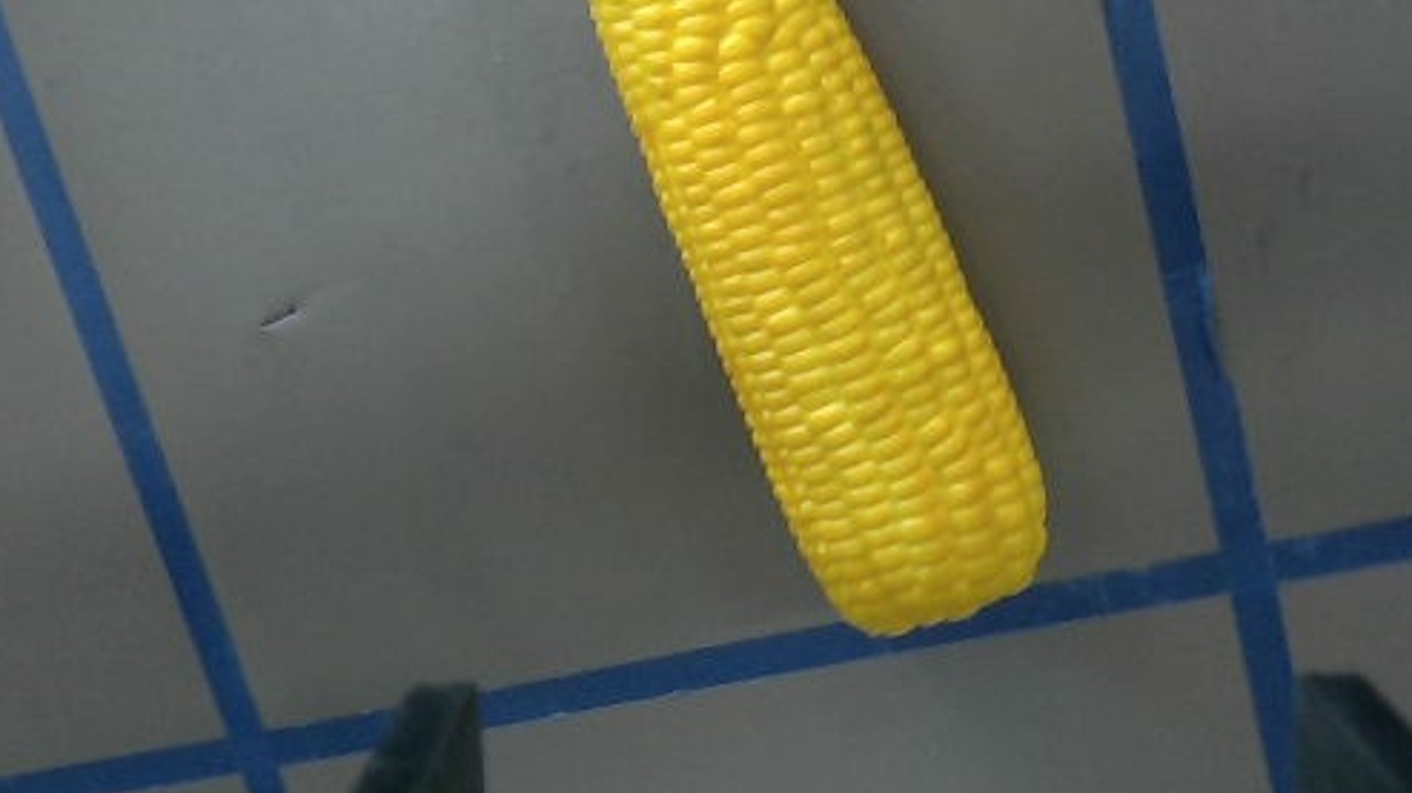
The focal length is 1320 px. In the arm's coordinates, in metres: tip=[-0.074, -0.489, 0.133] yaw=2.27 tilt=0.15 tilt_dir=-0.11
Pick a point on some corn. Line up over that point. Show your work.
Corn: pixel (857, 350)
Where the gripper would land: (890, 464)
Offset right in the picture ≈ -0.006 m
Offset up in the picture ≈ 0.021 m
Picture right, in the arm's axes = (cos(yaw), sin(yaw)) = (cos(2.27), sin(2.27)) = (-0.644, 0.765)
Picture up, in the arm's axes = (-sin(yaw), cos(yaw)) = (-0.765, -0.644)
Move = offset right · picture right + offset up · picture up = -0.006 · (-0.644, 0.765) + 0.021 · (-0.765, -0.644) = (-0.012, -0.018) m
New position = tip + move = (-0.074, -0.489) + (-0.012, -0.018) = (-0.086, -0.507) m
Length of the move = √((-0.012)² + (-0.018)²) = 0.022 m
Already lined up (within 0.02 m)? 0.022 ≥ 0.02, so no
